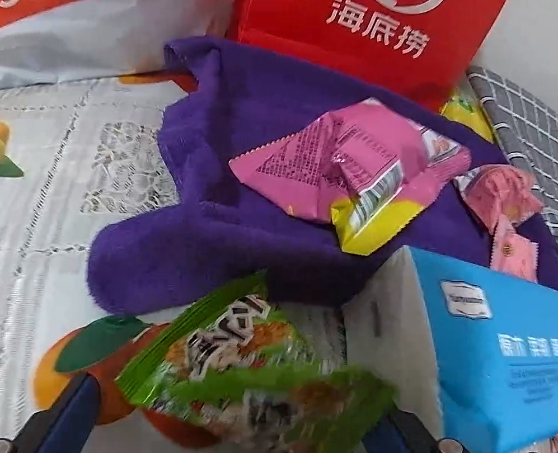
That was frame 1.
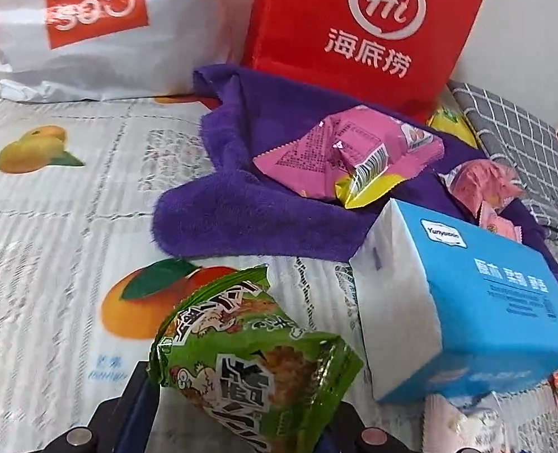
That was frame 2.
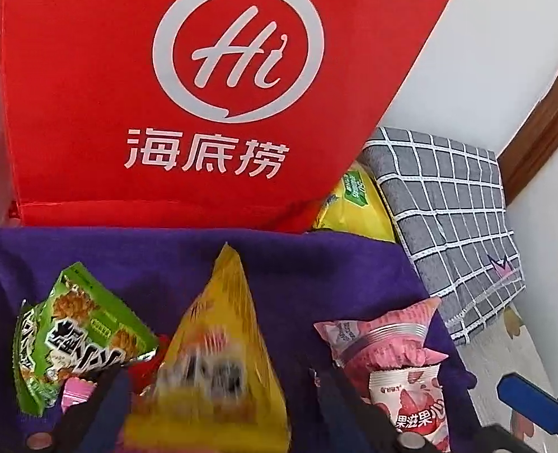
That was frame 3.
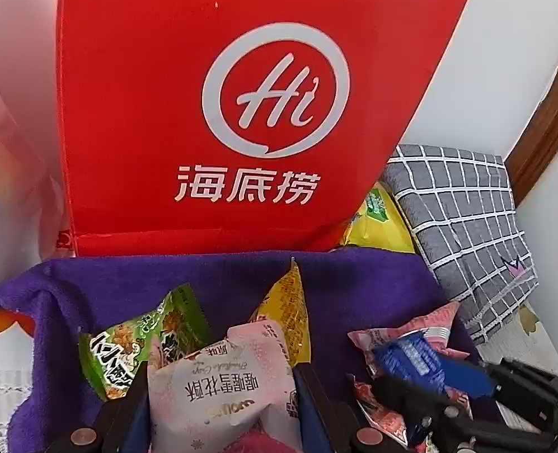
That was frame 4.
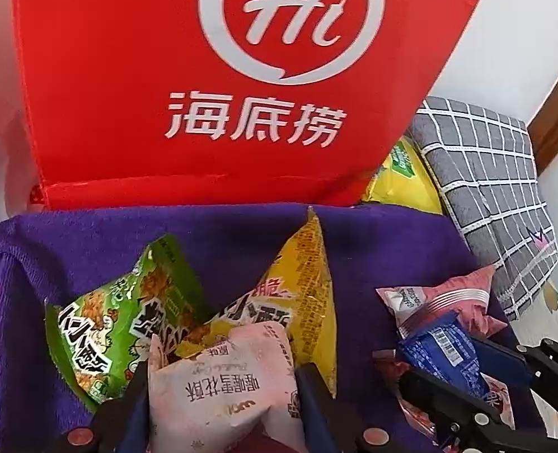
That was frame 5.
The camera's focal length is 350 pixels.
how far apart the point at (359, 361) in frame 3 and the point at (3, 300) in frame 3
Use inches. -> 8.6 inches.
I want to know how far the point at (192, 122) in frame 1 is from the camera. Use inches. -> 6.5 inches.
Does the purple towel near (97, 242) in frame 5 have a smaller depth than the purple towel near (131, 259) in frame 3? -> Yep.
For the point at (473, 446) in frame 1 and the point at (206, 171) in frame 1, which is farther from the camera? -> The point at (206, 171) in frame 1.
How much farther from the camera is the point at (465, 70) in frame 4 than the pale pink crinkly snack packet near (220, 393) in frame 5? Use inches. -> 10.8 inches.
